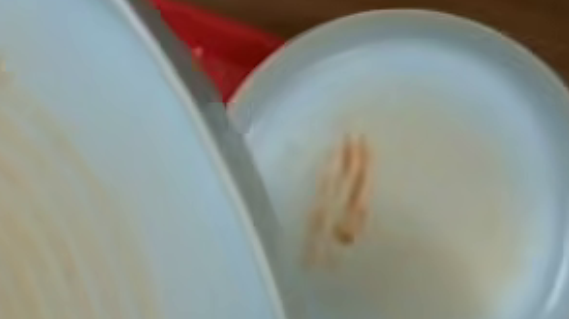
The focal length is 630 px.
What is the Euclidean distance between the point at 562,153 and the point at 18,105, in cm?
~26 centimeters
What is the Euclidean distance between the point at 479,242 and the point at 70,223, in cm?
~23 centimeters
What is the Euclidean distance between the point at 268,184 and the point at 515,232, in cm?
~12 centimeters
